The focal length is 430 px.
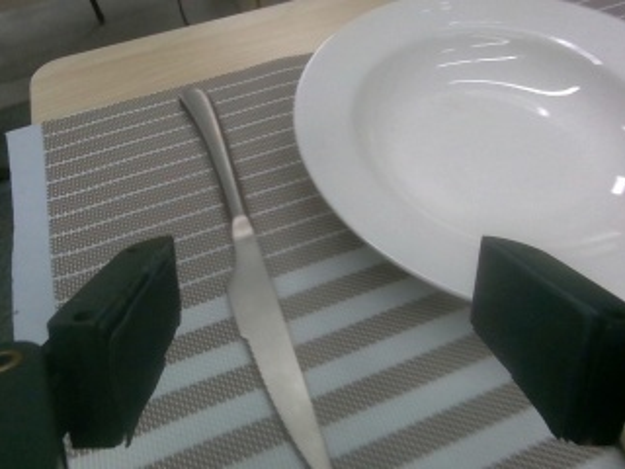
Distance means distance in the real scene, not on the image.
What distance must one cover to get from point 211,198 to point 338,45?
0.113 m

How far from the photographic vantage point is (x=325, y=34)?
331 mm

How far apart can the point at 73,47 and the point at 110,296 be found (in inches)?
54.38

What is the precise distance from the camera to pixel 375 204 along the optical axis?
188mm

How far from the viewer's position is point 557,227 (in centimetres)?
20.6

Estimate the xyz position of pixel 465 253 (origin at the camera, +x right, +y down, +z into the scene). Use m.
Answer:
(0.063, 0.008, 0.179)

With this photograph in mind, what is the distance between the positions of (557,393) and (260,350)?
0.408ft

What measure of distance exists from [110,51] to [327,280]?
26.3cm

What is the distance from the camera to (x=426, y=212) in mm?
211

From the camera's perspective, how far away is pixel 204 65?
31.1 cm

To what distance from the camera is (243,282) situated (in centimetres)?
19.6

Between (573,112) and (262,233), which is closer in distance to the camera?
(262,233)

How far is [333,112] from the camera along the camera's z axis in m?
0.218

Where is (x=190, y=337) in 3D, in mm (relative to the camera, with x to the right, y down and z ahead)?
(-54, 45, 183)

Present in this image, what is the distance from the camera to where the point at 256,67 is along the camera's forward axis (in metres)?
0.276

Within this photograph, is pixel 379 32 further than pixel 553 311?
Yes

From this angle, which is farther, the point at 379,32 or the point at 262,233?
the point at 379,32

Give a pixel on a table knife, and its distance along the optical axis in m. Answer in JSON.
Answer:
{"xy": [256, 294], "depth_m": 0.193}
